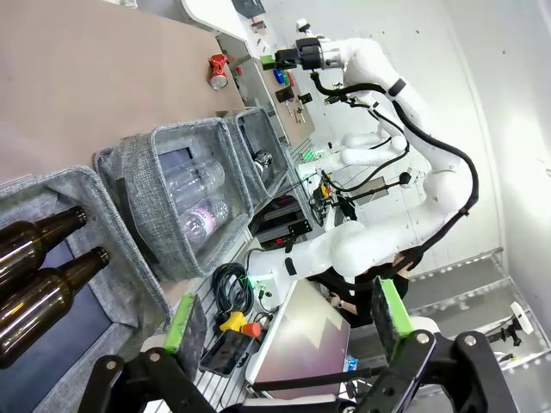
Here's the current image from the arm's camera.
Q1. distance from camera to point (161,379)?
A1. 8.3 centimeters

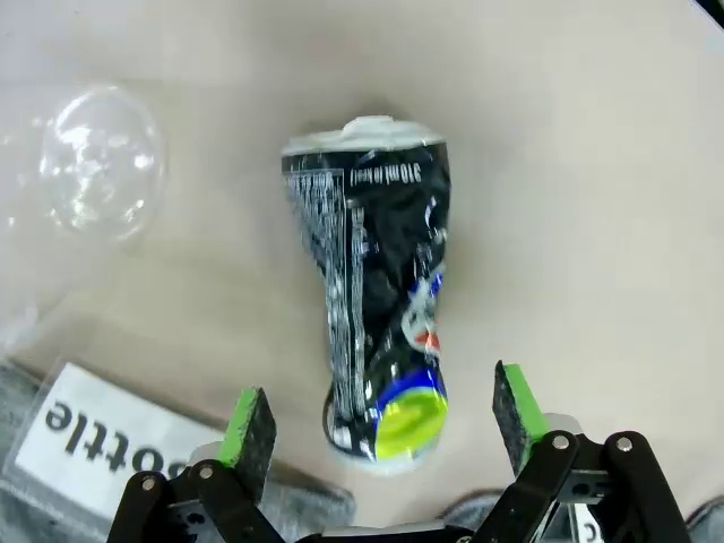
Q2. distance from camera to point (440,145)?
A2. 12.2 centimeters

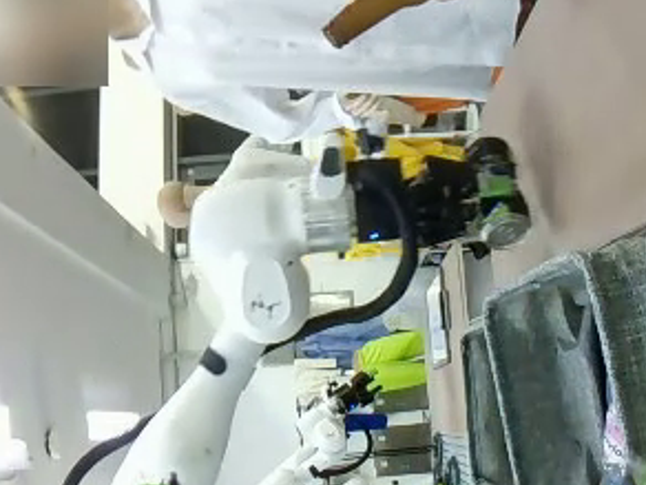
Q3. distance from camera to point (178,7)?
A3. 127.3 centimeters

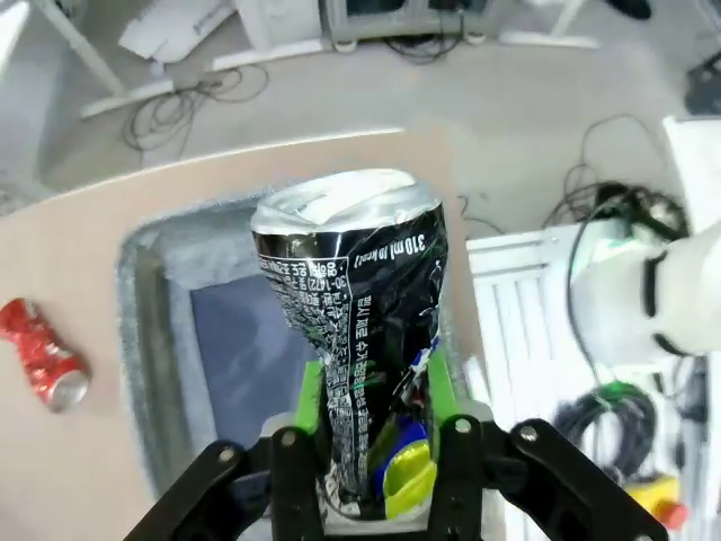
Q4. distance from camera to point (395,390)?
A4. 11.8 centimeters

